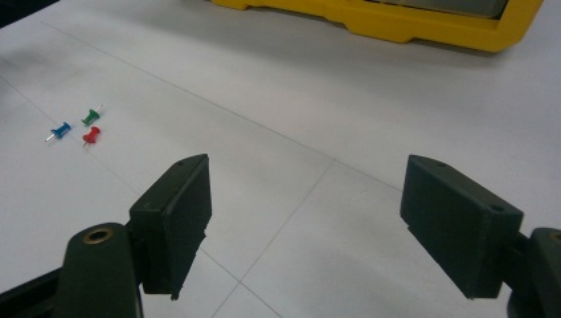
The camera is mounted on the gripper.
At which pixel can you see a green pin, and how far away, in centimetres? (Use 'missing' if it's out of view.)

(x=89, y=117), 25.3 centimetres

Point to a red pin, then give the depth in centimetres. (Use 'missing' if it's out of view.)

(x=91, y=135), 23.9 centimetres

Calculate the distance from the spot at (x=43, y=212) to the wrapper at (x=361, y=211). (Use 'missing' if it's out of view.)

missing

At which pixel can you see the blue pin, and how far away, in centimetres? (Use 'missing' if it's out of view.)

(x=61, y=130), 24.8 centimetres

